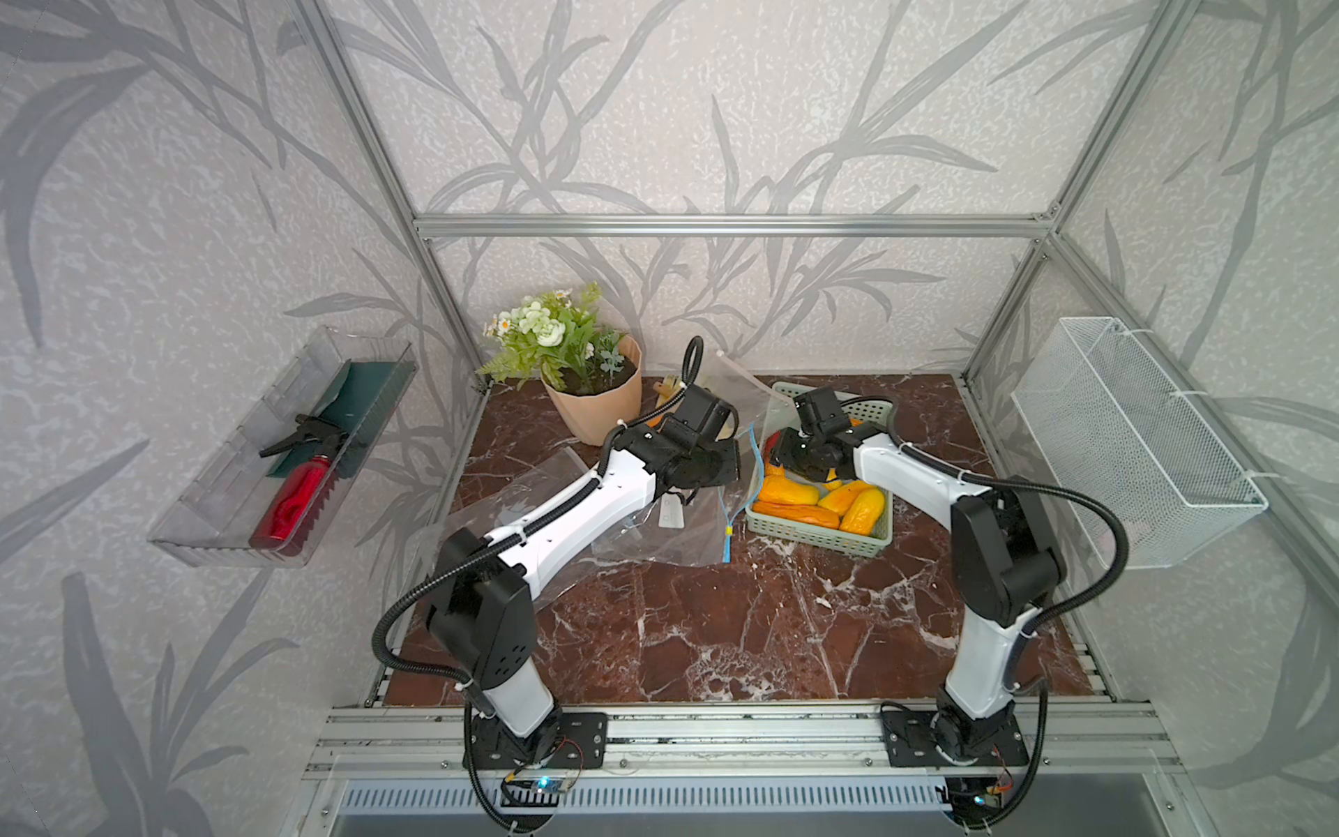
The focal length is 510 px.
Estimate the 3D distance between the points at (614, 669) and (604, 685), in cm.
2.6
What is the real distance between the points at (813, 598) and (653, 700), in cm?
31.0
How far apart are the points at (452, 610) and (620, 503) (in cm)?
18.1
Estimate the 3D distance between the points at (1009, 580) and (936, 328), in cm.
80.8
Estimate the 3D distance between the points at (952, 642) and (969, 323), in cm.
69.7
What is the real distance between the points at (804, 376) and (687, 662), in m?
0.696
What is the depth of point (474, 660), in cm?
45.2
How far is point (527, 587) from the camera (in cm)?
43.6
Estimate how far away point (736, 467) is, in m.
0.734
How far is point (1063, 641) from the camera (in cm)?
84.6
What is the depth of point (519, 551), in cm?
46.4
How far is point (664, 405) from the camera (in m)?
0.654
